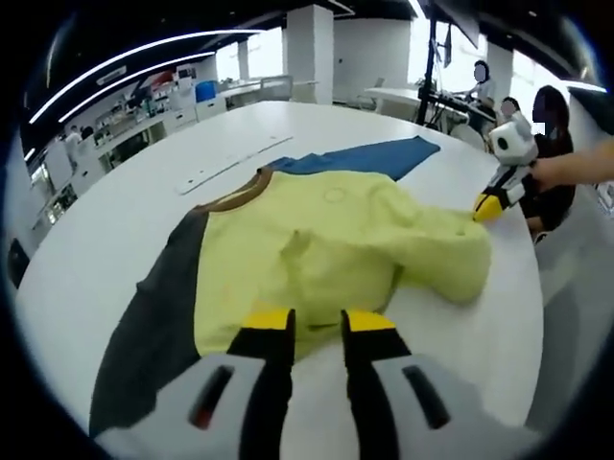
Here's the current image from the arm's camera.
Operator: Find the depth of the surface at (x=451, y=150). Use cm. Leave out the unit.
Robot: 46.1
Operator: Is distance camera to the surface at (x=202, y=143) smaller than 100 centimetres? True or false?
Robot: true
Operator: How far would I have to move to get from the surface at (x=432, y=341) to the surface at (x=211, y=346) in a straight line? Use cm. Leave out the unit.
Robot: 18.1
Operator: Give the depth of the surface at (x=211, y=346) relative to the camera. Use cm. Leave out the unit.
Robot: 12.0
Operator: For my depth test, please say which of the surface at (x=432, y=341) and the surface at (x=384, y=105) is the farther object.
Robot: surface at (x=384, y=105)
